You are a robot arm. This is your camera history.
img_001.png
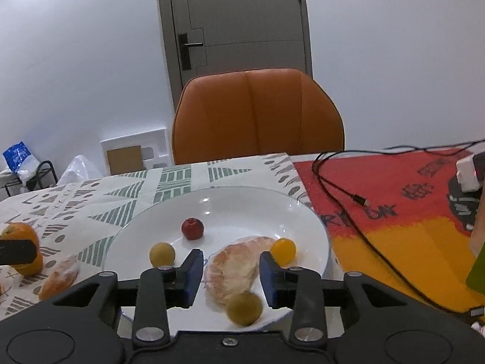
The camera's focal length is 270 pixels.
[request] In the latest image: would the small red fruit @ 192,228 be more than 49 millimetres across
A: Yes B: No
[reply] B: No
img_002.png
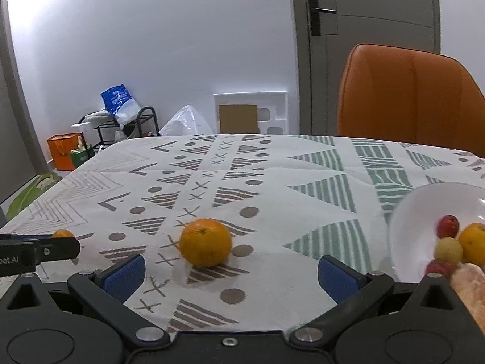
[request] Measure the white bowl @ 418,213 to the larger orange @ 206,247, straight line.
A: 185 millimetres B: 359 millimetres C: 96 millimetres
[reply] A: 185 millimetres
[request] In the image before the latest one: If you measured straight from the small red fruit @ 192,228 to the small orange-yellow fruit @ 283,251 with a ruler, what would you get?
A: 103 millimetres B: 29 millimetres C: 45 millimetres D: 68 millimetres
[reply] A: 103 millimetres
